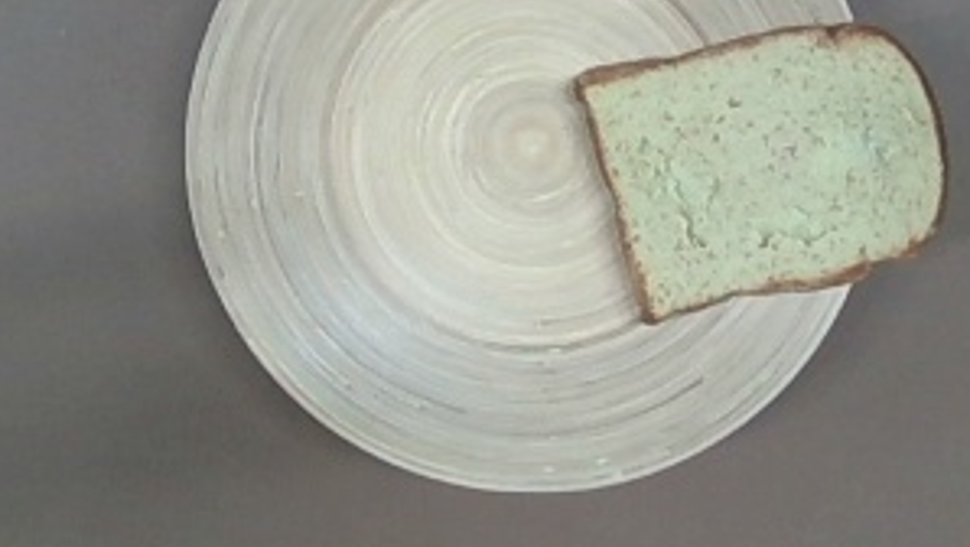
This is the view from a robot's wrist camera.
**Does the bread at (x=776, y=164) come in wider than 30 centimeters?
A. Yes B. No**
B

**The plate at (x=392, y=167) is where the bread has to end up. Which way does it move, left or right?
A. right B. left**
B

